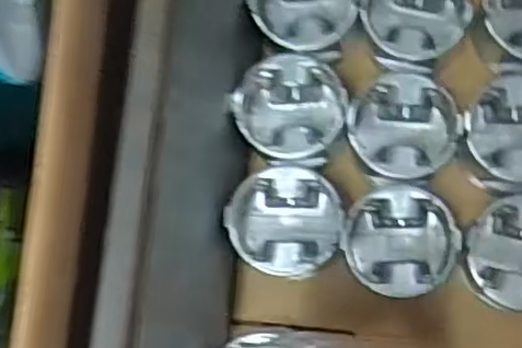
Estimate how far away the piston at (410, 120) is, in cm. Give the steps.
Opposite edges: (346, 124), (459, 124)
Actual size ≈ 10.7 cm
Apparent size = 459 − 346 = 113 px
Focal length ≈ 700 px
Distance = focal length × actual size ÷ apparent size = 700 × 10.7 ÷ 113 = 66.3 cm
